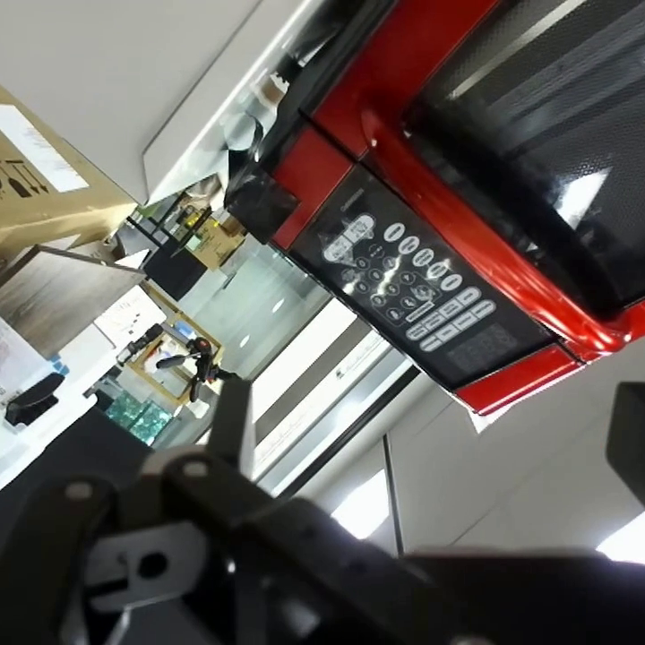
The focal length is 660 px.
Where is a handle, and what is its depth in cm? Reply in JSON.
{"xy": [442, 209], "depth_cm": 36.2}
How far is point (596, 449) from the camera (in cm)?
257.6
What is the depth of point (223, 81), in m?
0.33
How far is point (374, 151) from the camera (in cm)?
36.9
